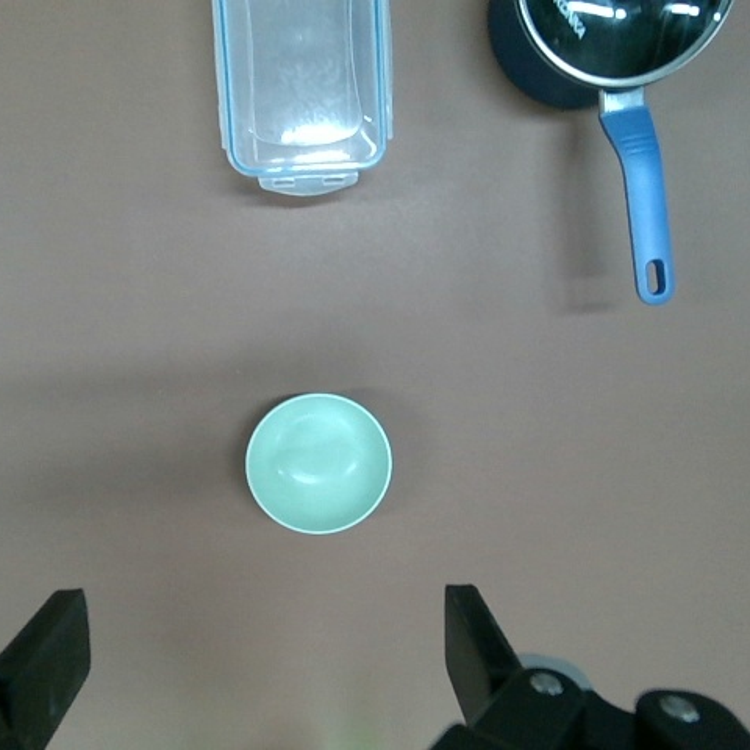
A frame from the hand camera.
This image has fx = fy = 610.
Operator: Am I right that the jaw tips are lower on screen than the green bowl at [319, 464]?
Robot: Yes.
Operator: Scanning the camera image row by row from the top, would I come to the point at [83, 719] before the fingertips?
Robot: No.
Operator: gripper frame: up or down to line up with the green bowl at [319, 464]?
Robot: In the tool frame, pointing straight at the green bowl at [319, 464] requires the gripper to move down.
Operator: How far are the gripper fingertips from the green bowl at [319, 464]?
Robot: The green bowl is located 43.7 cm from the end effector's fingertips.
